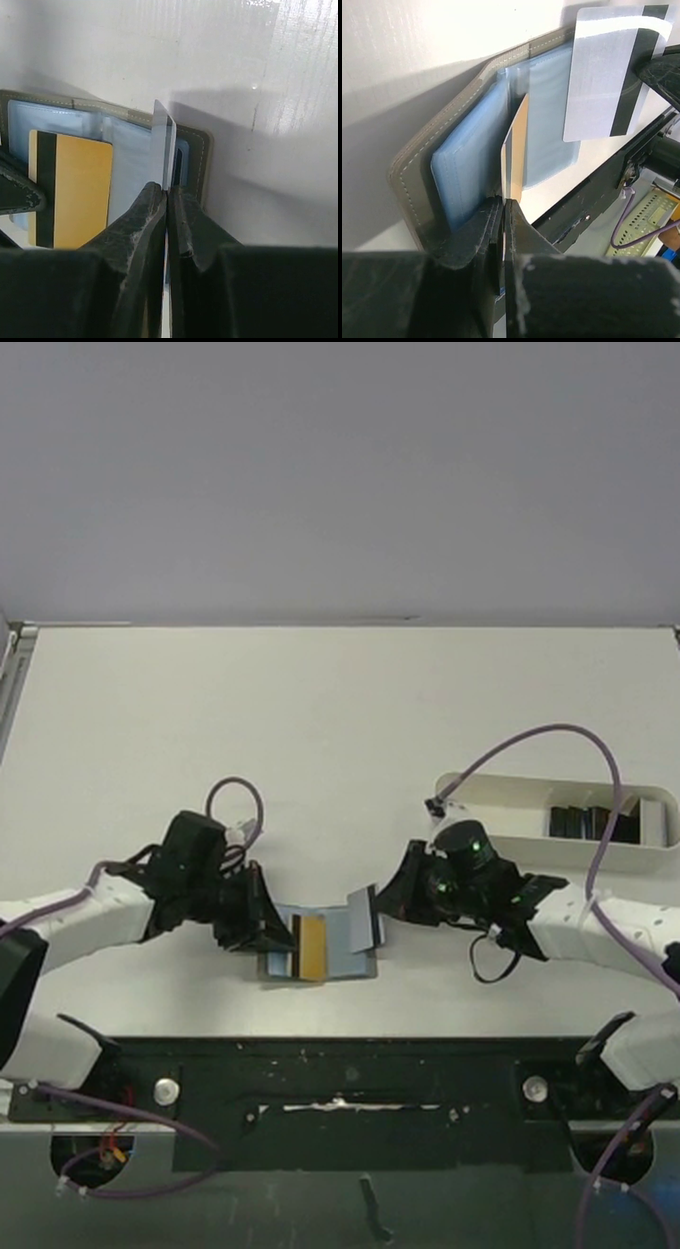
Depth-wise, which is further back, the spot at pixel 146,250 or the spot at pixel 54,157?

the spot at pixel 54,157

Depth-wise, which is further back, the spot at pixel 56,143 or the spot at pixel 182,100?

the spot at pixel 56,143

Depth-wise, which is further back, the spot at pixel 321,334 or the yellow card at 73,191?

the yellow card at 73,191

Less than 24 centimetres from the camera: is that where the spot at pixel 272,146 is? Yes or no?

yes

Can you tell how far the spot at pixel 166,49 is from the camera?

approx. 17.9 centimetres

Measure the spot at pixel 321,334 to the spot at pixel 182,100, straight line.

approx. 15.8 centimetres

